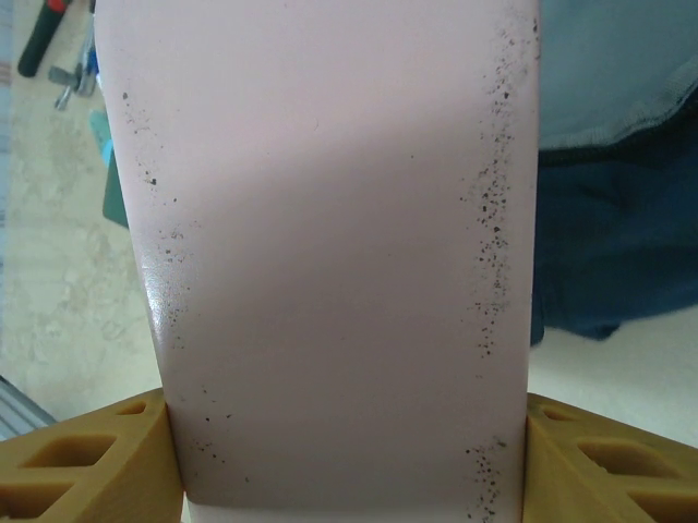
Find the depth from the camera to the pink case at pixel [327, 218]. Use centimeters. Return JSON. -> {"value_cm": 6.7}
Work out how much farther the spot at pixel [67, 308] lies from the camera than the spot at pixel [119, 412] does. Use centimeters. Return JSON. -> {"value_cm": 41.5}
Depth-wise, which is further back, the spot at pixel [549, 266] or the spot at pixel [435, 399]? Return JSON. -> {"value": "spot at pixel [549, 266]"}
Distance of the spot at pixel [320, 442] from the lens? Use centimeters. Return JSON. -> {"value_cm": 7.6}
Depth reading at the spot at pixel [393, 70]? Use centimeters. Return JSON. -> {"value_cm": 6.1}
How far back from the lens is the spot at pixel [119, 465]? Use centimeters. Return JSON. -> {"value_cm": 6.4}
